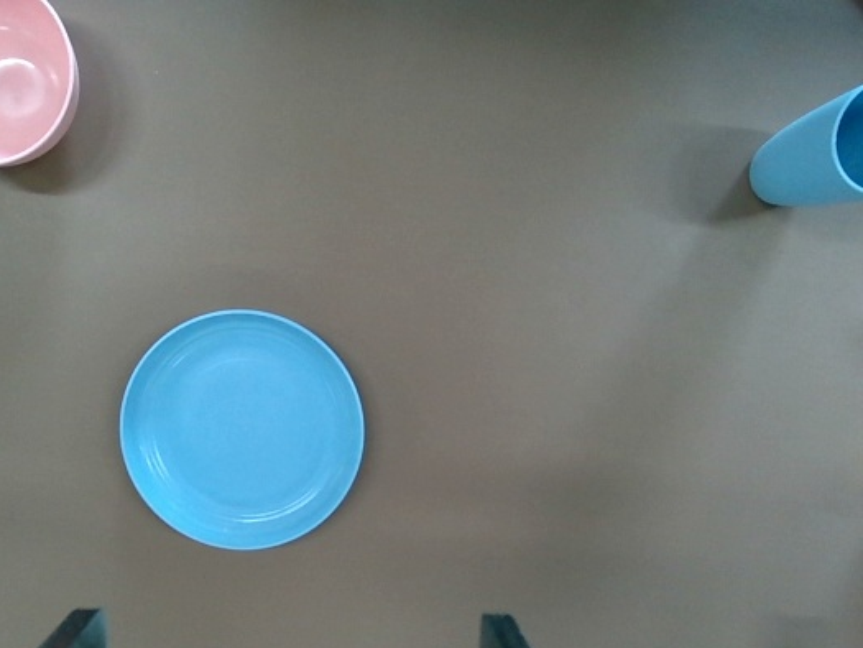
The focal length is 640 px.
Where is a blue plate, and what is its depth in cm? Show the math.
Location: (244, 431)
Endpoints: (120, 430), (364, 430)
Apparent size = 364 - 120 = 244 px
Actual size: about 20.2 cm
Depth = focal length * actual size / apparent size = 640 * 20.2 / 244 = 53.0 cm
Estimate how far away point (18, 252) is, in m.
0.522
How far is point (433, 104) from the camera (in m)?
0.511
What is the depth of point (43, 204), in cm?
51.7
